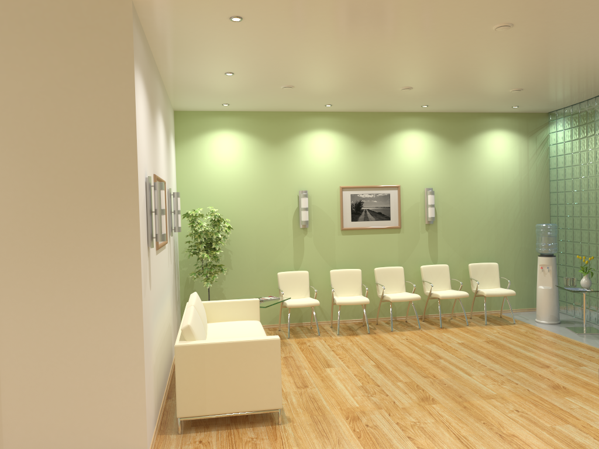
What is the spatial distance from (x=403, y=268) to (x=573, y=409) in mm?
4012

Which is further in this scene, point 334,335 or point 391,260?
point 391,260

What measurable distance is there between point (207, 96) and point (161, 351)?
11.4 ft

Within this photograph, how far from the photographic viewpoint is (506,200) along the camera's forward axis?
28.5ft

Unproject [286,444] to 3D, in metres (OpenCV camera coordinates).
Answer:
(-0.10, 1.71, 4.02)

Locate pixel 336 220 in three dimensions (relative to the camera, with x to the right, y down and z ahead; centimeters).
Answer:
(58, -6, 820)

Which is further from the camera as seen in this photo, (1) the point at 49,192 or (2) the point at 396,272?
(2) the point at 396,272

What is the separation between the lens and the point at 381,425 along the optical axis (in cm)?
433

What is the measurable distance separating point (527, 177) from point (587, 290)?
235 centimetres

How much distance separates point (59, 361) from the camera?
3678 mm

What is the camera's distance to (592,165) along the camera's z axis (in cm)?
767

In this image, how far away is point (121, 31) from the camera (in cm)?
370

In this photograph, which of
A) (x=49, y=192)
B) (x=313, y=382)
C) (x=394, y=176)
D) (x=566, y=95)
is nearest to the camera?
(x=49, y=192)

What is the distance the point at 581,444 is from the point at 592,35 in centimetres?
356

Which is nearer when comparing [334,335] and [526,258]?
[334,335]

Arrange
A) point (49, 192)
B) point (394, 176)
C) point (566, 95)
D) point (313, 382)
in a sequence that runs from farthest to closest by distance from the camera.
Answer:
1. point (394, 176)
2. point (566, 95)
3. point (313, 382)
4. point (49, 192)

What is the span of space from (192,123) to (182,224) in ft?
5.04

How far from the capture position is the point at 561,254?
8516 millimetres

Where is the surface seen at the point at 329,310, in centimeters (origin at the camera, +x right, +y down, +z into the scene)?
(48, 136, 821)

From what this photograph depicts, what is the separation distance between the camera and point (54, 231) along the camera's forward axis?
365 cm

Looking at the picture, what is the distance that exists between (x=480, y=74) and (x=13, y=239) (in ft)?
16.9

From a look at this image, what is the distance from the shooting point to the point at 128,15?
3704mm

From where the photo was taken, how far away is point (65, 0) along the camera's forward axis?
3.63 meters
